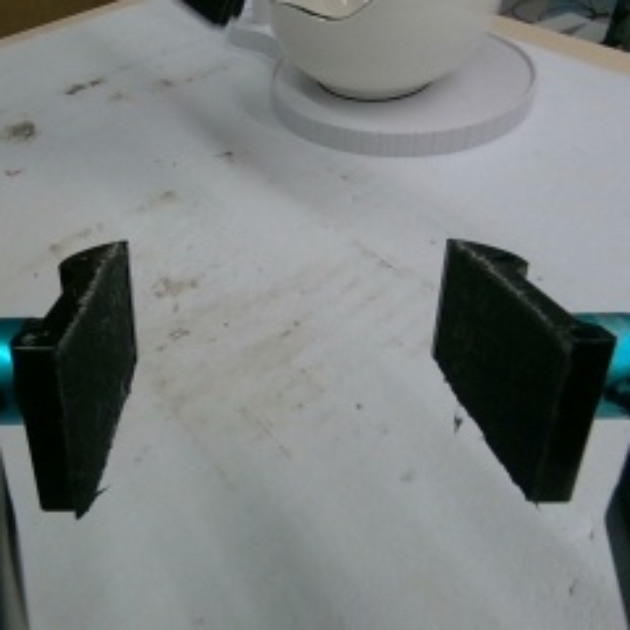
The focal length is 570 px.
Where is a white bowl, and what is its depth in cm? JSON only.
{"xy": [374, 53], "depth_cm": 30.2}
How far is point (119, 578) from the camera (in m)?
0.18
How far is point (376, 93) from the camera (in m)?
0.33
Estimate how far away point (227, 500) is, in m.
0.19
